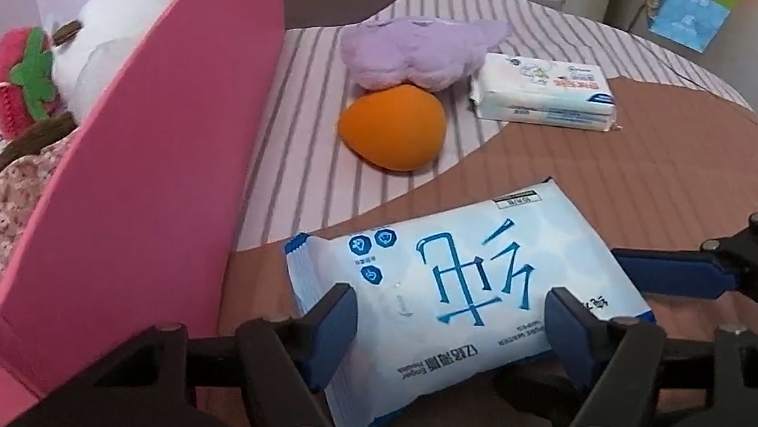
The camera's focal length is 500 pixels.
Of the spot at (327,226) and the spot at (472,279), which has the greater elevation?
The spot at (472,279).
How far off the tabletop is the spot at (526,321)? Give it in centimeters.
2.1 centimetres.
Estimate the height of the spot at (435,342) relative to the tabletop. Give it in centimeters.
2.0 centimetres.
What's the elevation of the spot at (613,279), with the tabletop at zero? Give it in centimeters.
2.1 centimetres.
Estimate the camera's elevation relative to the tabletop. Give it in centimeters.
16.1 centimetres.
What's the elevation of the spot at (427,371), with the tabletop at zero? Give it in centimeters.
1.6 centimetres.
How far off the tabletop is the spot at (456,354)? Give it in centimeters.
1.8 centimetres.
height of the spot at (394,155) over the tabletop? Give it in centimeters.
1.5 centimetres.
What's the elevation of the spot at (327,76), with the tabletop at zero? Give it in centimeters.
0.0 centimetres.
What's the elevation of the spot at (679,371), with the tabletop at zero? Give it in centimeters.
8.0 centimetres.
